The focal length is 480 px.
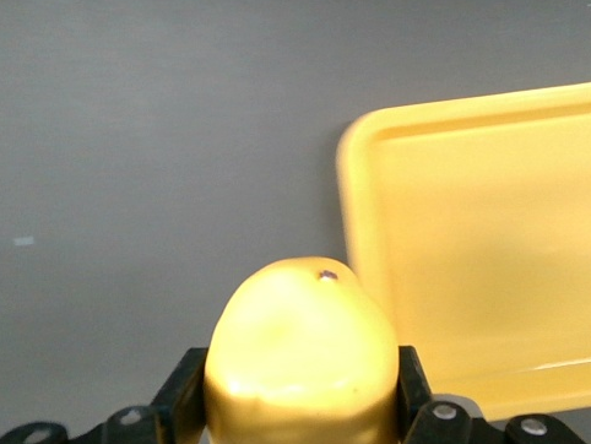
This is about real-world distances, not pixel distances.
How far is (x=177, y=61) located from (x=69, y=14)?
85 mm

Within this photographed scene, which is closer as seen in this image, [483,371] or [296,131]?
[296,131]

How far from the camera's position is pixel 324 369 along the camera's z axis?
0.119 m

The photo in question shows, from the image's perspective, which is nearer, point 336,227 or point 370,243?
point 370,243

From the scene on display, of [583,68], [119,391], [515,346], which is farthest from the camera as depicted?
[119,391]

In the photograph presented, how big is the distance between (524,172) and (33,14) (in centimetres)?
39.2

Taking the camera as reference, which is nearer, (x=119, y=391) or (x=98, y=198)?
(x=98, y=198)

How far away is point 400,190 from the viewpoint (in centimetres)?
37.1

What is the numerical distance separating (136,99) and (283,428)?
313mm

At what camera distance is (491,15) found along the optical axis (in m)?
0.343

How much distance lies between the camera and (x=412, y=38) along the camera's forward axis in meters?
0.350

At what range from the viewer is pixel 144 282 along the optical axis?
0.402 meters

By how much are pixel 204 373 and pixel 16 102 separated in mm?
322

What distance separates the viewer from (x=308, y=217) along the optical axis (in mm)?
383

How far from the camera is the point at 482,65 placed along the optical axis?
351mm

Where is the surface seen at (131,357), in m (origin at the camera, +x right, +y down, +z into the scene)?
(-0.138, 0.115, 0.416)

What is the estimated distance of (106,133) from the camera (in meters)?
0.377

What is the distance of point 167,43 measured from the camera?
36.0 centimetres

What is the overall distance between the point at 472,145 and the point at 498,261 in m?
0.098

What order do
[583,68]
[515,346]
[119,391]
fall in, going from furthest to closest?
[119,391] > [515,346] > [583,68]

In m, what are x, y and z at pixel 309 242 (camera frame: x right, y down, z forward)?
(0.012, 0.016, 0.387)

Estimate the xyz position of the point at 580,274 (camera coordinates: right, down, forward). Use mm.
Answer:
(238, 44, 378)

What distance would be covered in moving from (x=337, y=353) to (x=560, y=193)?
321 mm
